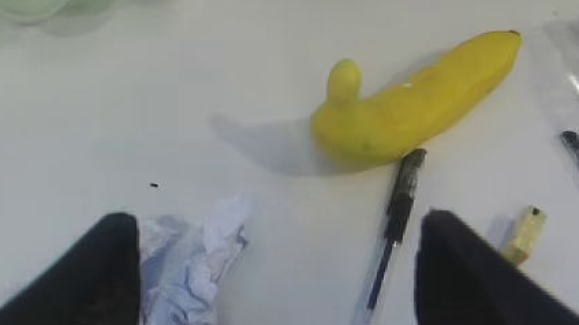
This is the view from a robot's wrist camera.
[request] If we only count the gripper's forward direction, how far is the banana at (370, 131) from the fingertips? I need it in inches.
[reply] ~9.2 inches
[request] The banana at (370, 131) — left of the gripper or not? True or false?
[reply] False
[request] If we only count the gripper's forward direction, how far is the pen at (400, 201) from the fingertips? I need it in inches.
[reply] ~9.7 inches
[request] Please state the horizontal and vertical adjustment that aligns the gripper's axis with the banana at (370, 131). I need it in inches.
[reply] Right by 2.1 inches and down by 3.3 inches
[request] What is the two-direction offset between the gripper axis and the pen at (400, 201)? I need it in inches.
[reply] Right by 3.0 inches and down by 5.3 inches
